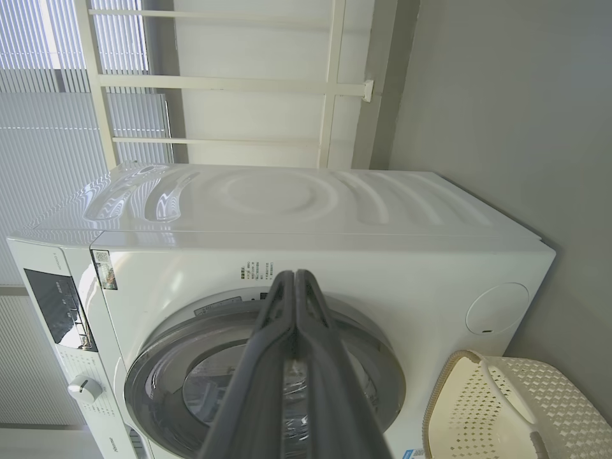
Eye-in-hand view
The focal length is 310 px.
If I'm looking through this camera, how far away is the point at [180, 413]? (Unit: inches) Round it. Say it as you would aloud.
Twenty-one inches
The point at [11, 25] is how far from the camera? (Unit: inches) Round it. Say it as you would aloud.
Thirty-eight inches
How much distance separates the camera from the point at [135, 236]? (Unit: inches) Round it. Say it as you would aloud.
Seventeen inches
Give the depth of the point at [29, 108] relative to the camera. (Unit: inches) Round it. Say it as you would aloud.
Forty-two inches
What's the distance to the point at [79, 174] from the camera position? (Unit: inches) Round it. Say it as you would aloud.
Forty-seven inches
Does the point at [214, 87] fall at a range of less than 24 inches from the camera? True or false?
False
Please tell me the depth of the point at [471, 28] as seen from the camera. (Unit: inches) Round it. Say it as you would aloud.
Twenty-seven inches
